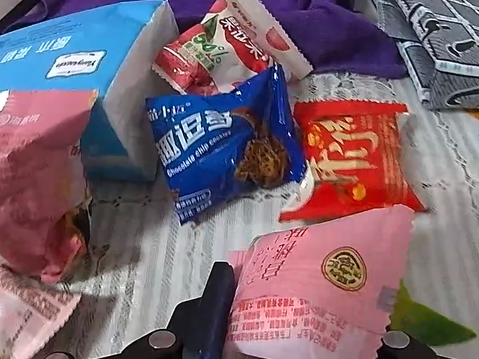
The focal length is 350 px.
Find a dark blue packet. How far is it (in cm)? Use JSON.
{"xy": [222, 146], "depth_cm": 13.6}
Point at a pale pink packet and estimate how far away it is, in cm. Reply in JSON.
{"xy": [6, 314], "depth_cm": 9.9}
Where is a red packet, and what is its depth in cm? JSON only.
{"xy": [352, 148], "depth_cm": 13.5}
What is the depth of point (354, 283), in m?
0.076
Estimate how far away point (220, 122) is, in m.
0.136
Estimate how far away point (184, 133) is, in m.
0.134
